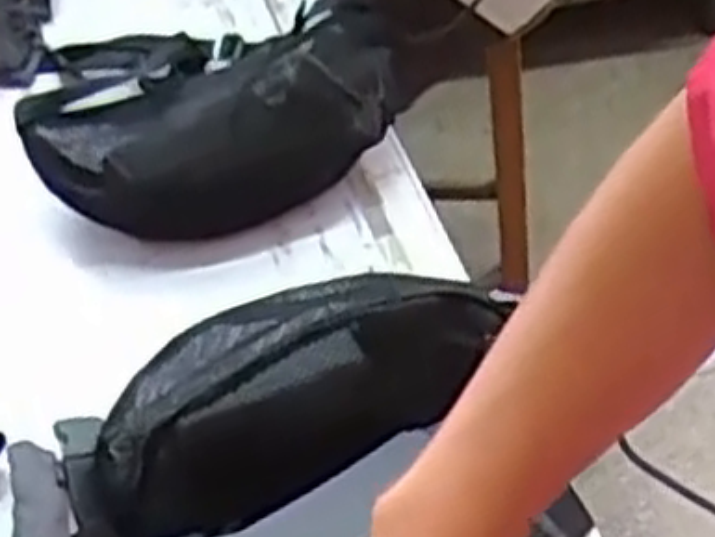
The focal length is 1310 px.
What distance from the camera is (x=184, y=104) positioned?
100.4cm

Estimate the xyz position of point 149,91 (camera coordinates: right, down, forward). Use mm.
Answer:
(-164, -139, 1045)

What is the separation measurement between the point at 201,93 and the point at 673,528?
2.945ft

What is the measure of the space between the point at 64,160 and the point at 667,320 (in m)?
0.592

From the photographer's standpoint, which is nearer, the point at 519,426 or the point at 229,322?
the point at 519,426

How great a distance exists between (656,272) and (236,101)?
529 millimetres

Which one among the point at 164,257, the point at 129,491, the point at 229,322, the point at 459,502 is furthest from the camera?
the point at 164,257

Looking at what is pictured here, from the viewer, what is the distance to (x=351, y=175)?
101.0cm

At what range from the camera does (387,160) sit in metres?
1.024

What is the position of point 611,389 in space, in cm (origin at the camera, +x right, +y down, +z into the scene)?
(9.9, 4.7, 50.5)

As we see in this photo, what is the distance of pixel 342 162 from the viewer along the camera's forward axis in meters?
1.028

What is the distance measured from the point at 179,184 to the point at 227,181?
0.116 ft

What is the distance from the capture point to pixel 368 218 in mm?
975

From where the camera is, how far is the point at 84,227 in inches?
37.53

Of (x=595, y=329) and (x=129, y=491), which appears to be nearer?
(x=595, y=329)

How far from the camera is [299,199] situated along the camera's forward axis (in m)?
1.008

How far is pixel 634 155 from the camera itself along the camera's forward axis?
20.01 inches

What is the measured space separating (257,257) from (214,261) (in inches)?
1.23

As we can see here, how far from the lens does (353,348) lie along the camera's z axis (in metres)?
0.794

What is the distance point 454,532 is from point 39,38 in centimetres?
79.5

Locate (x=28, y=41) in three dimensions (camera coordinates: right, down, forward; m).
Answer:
(-0.279, -0.193, 1.130)

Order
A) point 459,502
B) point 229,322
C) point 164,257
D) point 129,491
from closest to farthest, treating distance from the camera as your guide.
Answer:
point 459,502 → point 129,491 → point 229,322 → point 164,257
